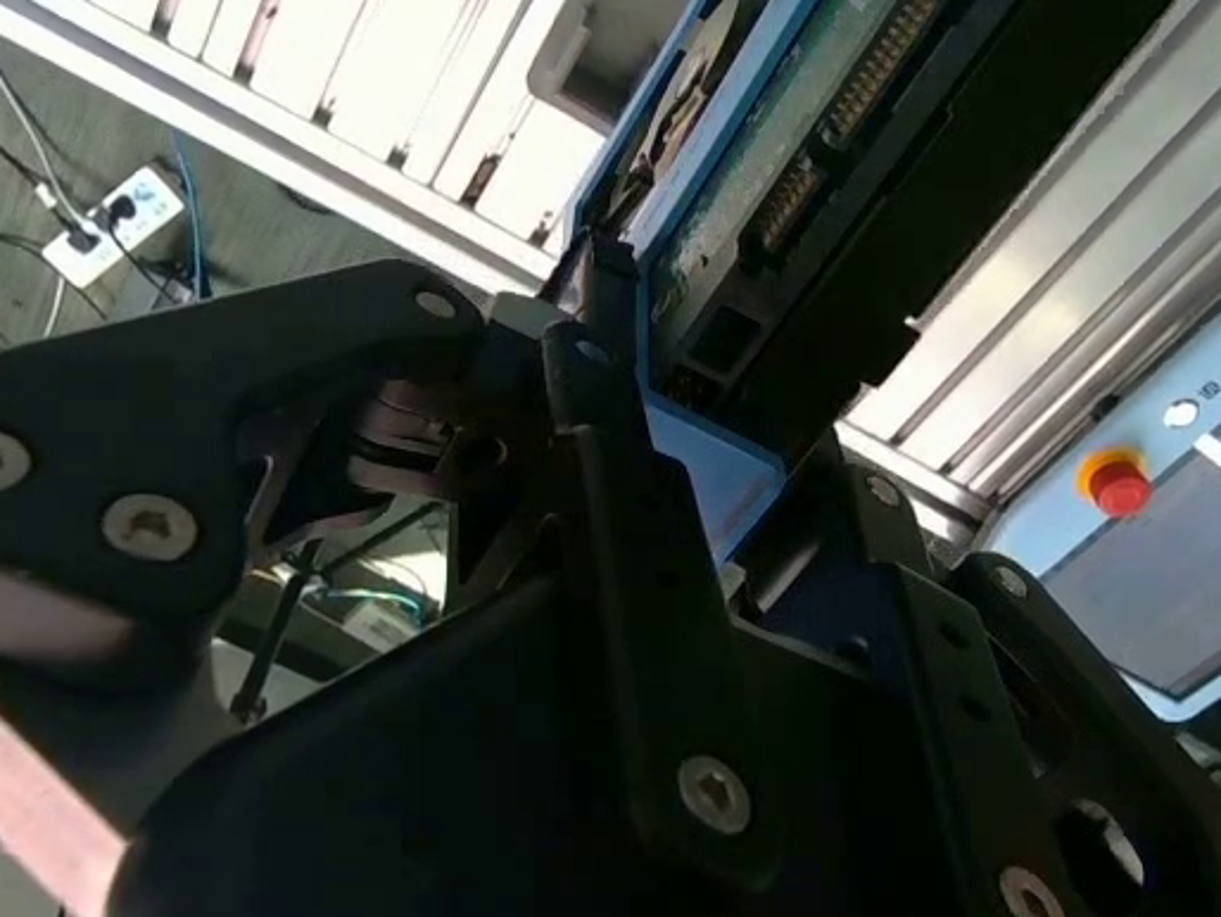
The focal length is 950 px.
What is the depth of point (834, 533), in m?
0.122
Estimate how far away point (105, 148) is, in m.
1.316
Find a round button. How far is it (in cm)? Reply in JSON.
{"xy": [1117, 488], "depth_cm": 50.3}
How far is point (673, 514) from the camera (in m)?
0.091
